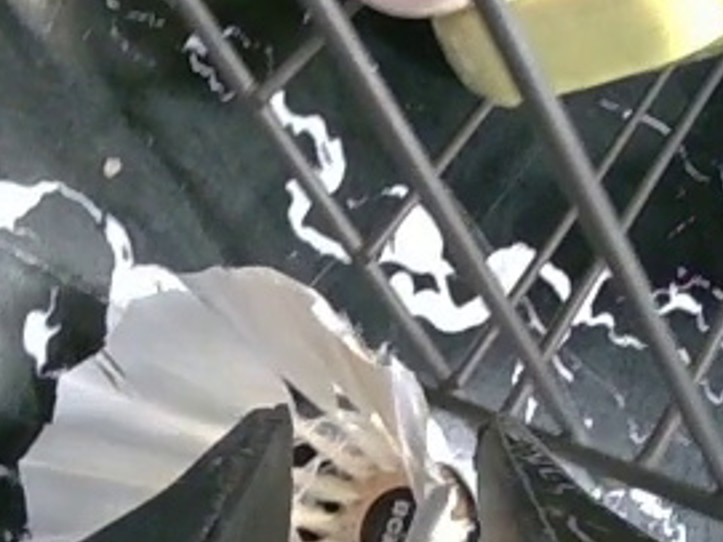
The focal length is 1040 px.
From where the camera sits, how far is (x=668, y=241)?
0.28 meters

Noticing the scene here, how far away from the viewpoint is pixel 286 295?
157 millimetres

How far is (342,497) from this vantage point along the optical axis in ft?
0.51

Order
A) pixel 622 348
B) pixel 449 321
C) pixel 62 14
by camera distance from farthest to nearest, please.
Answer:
pixel 622 348 > pixel 449 321 > pixel 62 14

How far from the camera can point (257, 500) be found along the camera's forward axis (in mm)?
118

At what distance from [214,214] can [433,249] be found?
2.12 inches

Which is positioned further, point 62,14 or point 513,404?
point 513,404

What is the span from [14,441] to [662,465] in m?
0.18

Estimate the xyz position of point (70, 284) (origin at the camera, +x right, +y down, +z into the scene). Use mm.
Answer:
(-44, 2, 158)

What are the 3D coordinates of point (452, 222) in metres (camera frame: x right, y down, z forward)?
(0.012, -0.006, 0.140)

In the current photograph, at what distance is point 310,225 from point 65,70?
5.2 centimetres

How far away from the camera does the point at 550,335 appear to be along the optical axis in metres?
0.23

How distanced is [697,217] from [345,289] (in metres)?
0.13

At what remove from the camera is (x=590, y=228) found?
114mm

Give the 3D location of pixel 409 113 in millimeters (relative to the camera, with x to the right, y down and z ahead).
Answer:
(10, -31, 206)

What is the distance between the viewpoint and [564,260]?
0.24 metres

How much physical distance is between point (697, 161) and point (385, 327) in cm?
12.9

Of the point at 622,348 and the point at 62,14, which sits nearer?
the point at 62,14

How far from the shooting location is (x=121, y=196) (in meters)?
0.17

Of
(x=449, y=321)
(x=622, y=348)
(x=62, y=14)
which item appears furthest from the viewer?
(x=622, y=348)

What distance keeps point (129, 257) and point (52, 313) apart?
16mm

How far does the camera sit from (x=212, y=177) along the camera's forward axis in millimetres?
176
